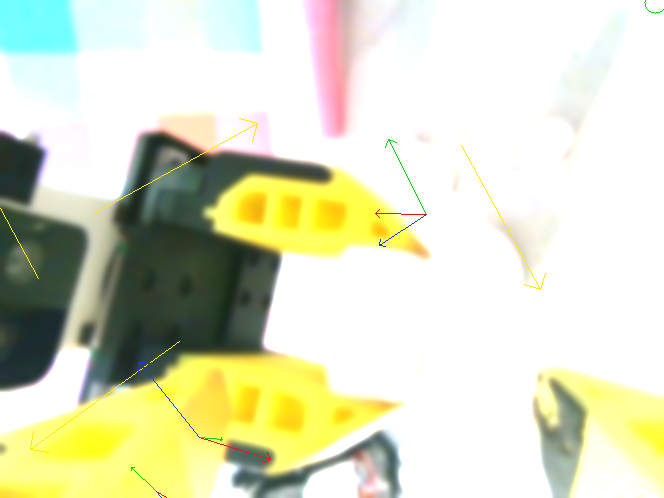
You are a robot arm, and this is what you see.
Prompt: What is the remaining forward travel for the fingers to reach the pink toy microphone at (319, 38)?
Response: About 0.369 m.

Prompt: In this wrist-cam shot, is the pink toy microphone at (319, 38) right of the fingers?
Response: No.

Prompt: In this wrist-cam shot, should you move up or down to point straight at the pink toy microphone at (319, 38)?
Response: Up.

